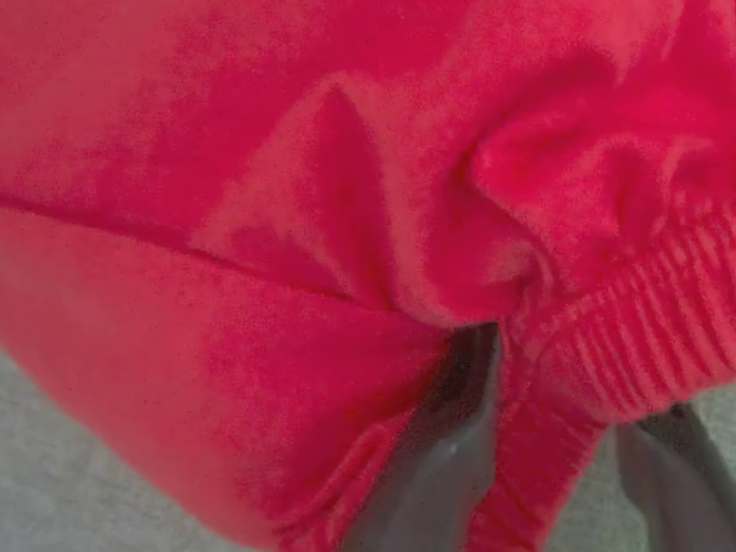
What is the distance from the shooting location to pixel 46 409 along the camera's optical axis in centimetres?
12.9

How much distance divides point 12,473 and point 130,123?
0.071m

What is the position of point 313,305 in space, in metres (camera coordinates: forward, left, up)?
(0.101, 0.008, -0.005)

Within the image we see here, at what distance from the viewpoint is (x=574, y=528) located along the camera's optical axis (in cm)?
9.2

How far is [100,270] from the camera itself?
11.3 centimetres

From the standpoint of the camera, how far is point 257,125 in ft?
0.346

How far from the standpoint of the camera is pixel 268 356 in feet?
0.332

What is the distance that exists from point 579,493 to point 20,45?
0.419 ft

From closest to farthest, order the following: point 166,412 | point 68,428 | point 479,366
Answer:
point 479,366 → point 166,412 → point 68,428

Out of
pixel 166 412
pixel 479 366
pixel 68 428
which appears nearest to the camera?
pixel 479 366

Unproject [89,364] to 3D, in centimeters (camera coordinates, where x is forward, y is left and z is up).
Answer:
(11.4, 4.4, -1.5)

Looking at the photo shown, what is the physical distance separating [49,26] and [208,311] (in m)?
0.064

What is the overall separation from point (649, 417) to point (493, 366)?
0.023m

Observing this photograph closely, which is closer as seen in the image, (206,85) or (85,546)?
(206,85)

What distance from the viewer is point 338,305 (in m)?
0.100

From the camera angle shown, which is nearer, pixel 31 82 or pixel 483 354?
pixel 483 354

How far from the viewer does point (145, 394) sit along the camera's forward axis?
10.9cm

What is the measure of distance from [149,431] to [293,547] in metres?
0.030

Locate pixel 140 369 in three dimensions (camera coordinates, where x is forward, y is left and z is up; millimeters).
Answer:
(109, 35, -15)

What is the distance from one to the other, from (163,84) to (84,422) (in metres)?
0.062

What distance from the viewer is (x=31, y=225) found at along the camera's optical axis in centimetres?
12.0

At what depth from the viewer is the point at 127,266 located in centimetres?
11.2
